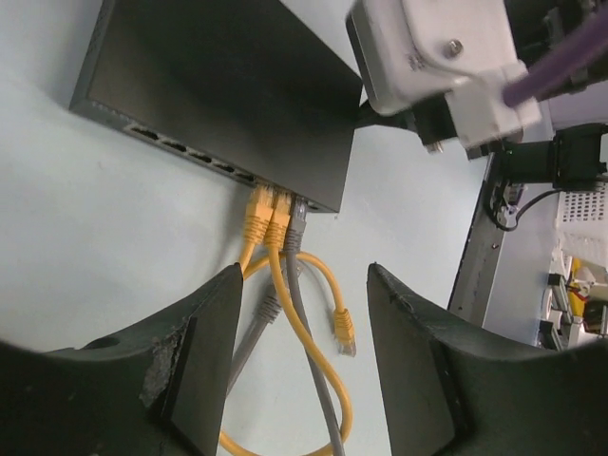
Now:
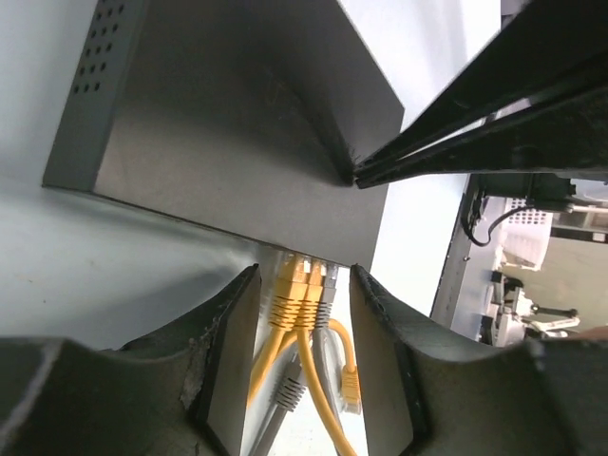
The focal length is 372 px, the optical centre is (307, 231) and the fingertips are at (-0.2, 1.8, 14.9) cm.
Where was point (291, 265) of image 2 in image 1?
[256, 191]
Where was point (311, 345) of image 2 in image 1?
[283, 266]
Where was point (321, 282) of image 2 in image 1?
[288, 211]
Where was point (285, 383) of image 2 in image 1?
[265, 299]
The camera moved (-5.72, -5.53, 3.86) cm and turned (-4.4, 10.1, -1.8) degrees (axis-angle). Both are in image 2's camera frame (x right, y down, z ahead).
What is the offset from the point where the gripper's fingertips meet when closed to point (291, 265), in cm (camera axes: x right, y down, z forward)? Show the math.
Match in image 1: (256, 191)
Lens distortion: small
With the camera's turn undone = (256, 191) rotated by (4.4, -10.1, 1.8) degrees = (188, 157)
Disparity in y = 157 − 265 = -108 px
Pixels from centre = 157 − 231 = -74 px
Depth = (focal length × move down − pixels from centre × move ahead) / disparity = (372 × (-5.53) − (-74) × 3.86) / (-108) = (-2057.16 − (-285.64)) / (-108) = -1771.52 / (-108) = 16.4 cm
Right of the camera = (x − centre x) × depth / focal length = (291 − 307) × 16.4 / 372 = -0.7 cm
Down from the camera = (y − centre y) × depth / focal length = (265 − 231) × 16.4 / 372 = 1.5 cm
From the fingertips = (right, down, depth) − fingertips = (-0.7, 1.5, 16.4) − (-0.2, 1.8, 14.9) = (-0.5, -0.3, 1.5) cm
Would the fingertips close on that exact spot? maybe
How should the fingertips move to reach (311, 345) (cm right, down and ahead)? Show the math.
Match in image 1: (283, 266)
Lens distortion: small
With the camera's turn undone = (283, 266) rotated by (4.4, -10.1, 1.8) degrees = (215, 236)
Disparity in y = 236 − 345 = -109 px
Pixels from centre = 236 − 231 = 5 px
Depth = (focal length × move down − pixels from centre × move ahead) / disparity = (372 × (-5.53) − 5 × 3.86) / (-109) = (-2057.16 − 19.3) / (-109) = -2076.46 / (-109) = 19.1 cm
Right of the camera = (x − centre x) × depth / focal length = (311 − 307) × 19.1 / 372 = 0.2 cm
Down from the camera = (y − centre y) × depth / focal length = (345 − 231) × 19.1 / 372 = 5.9 cm
From the fingertips = (right, down, depth) − fingertips = (0.2, 5.9, 19.1) − (-0.2, 1.8, 14.9) = (0.4, 4.1, 4.2) cm
Would the fingertips close on that exact spot? no
